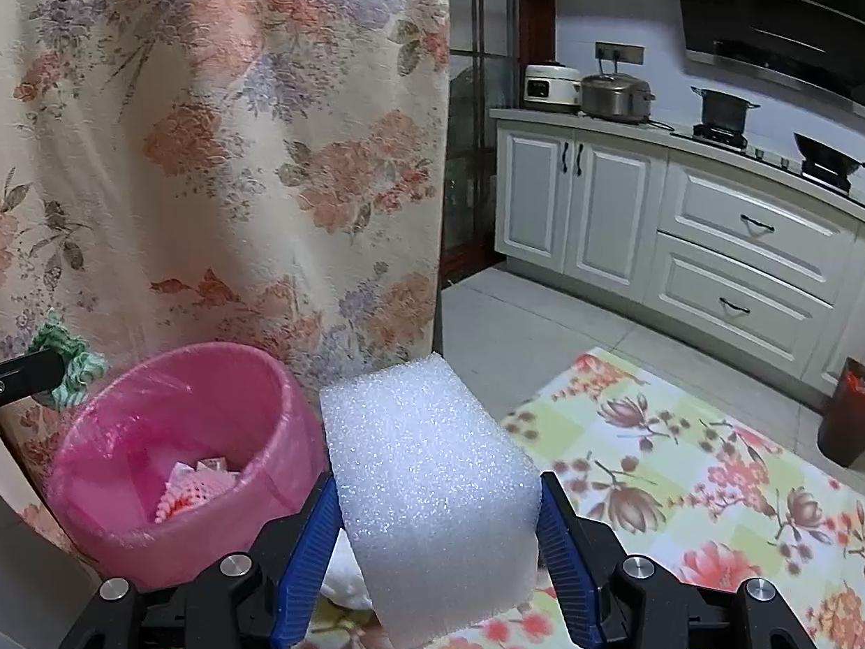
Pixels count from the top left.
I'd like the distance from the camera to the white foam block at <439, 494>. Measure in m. Somewhere near 0.105 meters.
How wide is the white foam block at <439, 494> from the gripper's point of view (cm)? My estimate is 5.2 centimeters.
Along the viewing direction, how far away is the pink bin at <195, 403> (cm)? Estimated at 42.3 centimeters.
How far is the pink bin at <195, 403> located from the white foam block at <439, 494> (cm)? Just about 41.5 centimeters.
